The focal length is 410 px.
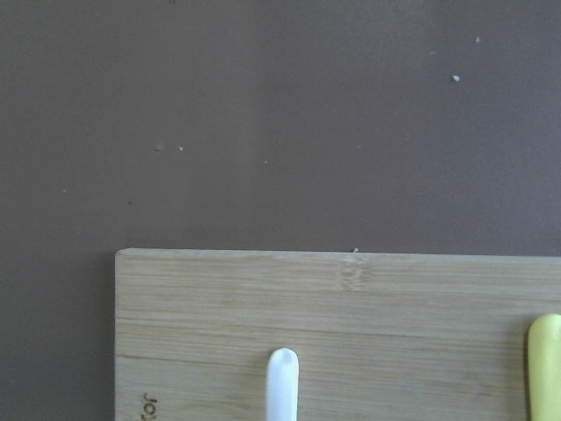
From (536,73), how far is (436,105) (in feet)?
0.177

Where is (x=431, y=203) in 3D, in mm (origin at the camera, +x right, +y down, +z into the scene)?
(84, -3, 227)

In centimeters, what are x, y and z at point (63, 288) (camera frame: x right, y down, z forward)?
(-14.7, 5.3, 27.3)

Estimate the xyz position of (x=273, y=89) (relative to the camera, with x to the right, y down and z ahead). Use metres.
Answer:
(-0.005, -0.073, 0.245)

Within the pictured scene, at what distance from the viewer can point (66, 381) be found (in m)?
0.273

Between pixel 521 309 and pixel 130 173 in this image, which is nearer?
pixel 521 309

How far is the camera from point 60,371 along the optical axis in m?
0.274

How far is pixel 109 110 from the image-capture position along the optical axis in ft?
0.874

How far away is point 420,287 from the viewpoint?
0.212m

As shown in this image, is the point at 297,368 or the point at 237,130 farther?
the point at 237,130

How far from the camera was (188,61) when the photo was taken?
0.838ft

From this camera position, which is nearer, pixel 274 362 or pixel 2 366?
pixel 274 362

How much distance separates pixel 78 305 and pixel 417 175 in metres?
0.232

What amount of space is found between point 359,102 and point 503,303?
13.2 cm

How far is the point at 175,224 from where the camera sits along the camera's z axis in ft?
0.843

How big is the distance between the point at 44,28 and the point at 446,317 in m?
0.313

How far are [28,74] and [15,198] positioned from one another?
0.284 ft

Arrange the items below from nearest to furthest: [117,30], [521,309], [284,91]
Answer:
[521,309], [284,91], [117,30]

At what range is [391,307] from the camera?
0.705ft

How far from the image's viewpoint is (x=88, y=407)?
0.884ft

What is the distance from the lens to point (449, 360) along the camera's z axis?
8.22 inches

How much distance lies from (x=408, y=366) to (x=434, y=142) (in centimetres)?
12.2

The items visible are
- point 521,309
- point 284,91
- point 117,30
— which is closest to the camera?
point 521,309
